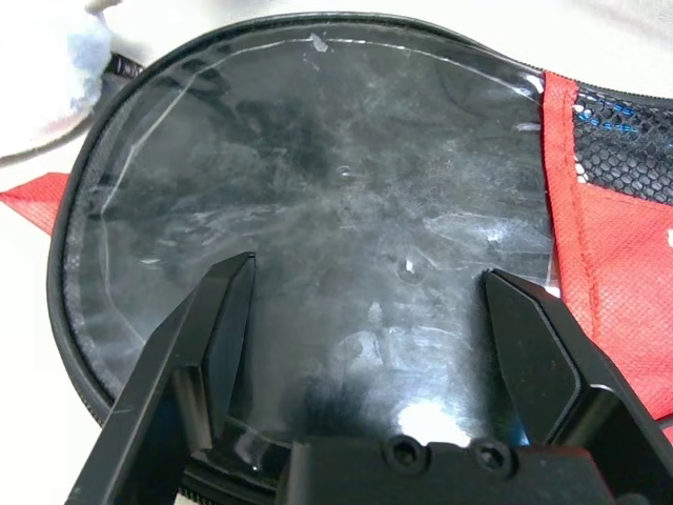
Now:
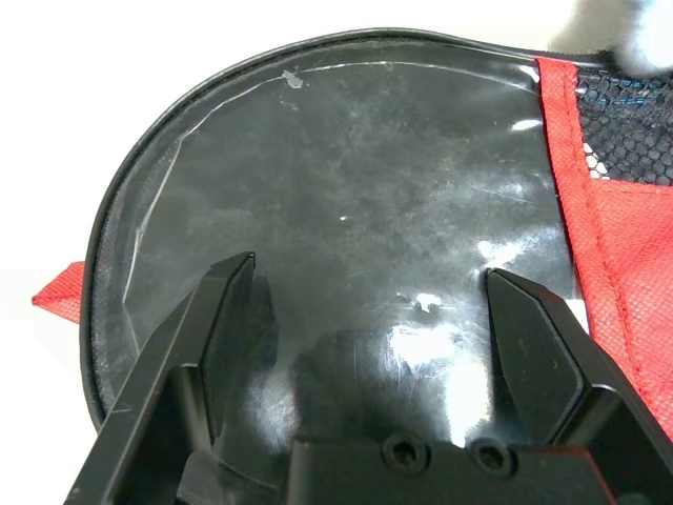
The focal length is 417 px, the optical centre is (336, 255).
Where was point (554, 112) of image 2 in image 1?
[552, 119]
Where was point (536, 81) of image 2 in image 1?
[540, 91]
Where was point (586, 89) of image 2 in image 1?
[582, 107]
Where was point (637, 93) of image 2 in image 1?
[626, 119]
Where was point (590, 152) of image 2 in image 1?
[579, 160]
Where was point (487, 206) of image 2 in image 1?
[482, 189]
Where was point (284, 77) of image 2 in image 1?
[311, 39]
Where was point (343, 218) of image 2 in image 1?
[345, 173]
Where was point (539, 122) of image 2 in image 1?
[537, 126]
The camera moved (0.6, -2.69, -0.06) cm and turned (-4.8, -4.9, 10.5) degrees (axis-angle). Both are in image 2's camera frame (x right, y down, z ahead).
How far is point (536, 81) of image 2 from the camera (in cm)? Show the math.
Match in image 1: (540, 91)
Lens distortion: small
Corrected for the turn = (540, 91) rotated by (4.8, 4.9, -10.5) degrees = (556, -1)
Shift in y = -1 − 81 = -82 px
Pixels from centre = -1 − 255 = -256 px
Depth = (focal length × move down − pixels from centre × move ahead) / shift = (417 × (-2.69) − (-256) × (-0.06)) / (-82) = (-1121.73 − 15.36) / (-82) = -1137.09 / (-82) = 13.9 cm
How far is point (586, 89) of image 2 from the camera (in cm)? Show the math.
Match in image 1: (582, 107)
Lens distortion: small
Corrected for the turn = (582, 107) rotated by (4.8, 4.9, -10.5) degrees = (606, 6)
Shift in y = 6 − 89 = -83 px
Pixels from centre = 6 − 255 = -249 px
Depth = (focal length × move down − pixels from centre × move ahead) / shift = (417 × (-2.69) − (-249) × (-0.06)) / (-83) = (-1121.73 − 14.94) / (-83) = -1136.67 / (-83) = 13.7 cm
